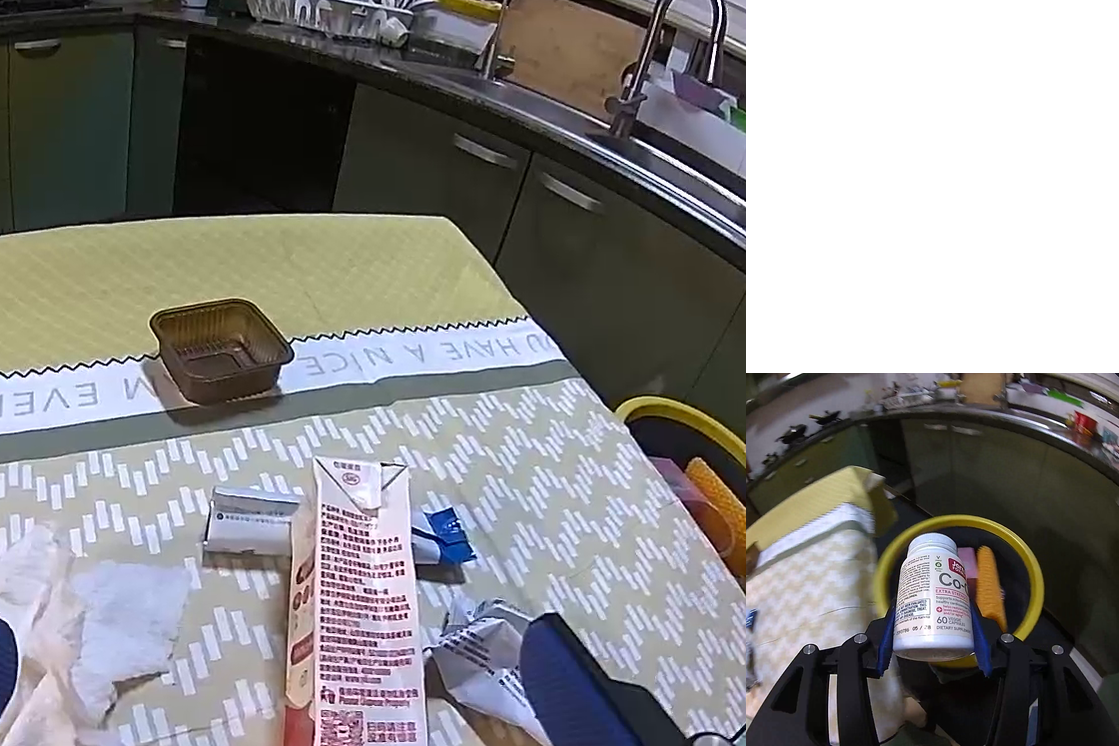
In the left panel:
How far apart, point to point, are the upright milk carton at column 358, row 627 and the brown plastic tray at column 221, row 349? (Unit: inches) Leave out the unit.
8.3
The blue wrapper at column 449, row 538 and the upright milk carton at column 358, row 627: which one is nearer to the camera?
upright milk carton
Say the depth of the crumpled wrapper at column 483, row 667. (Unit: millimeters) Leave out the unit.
233
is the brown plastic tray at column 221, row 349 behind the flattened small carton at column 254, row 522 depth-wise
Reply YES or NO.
YES
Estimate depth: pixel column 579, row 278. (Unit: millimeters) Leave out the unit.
996
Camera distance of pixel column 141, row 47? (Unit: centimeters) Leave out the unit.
157.0
